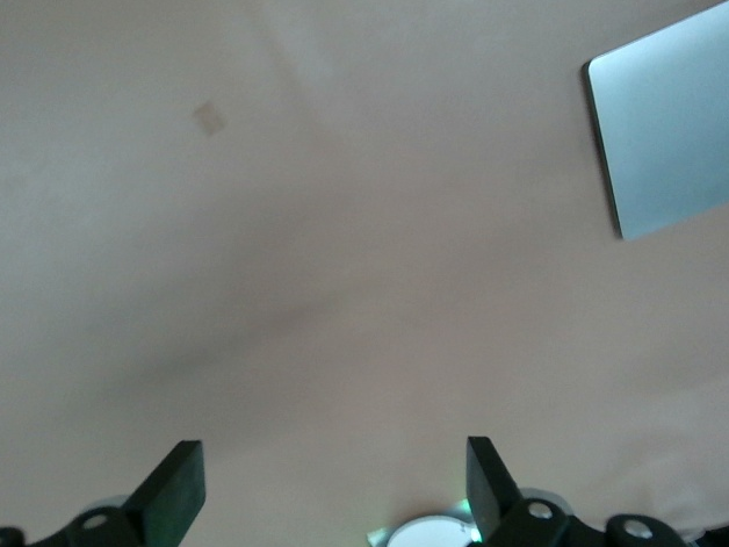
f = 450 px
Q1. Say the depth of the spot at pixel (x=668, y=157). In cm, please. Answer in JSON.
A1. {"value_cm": 49.9}

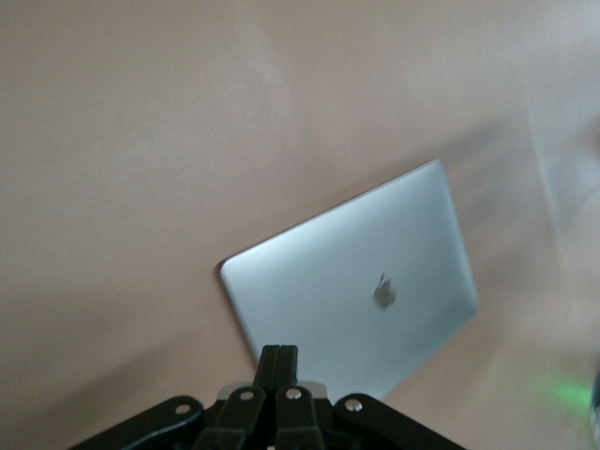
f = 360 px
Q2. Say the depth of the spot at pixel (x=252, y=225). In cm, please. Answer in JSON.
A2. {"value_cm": 32.4}

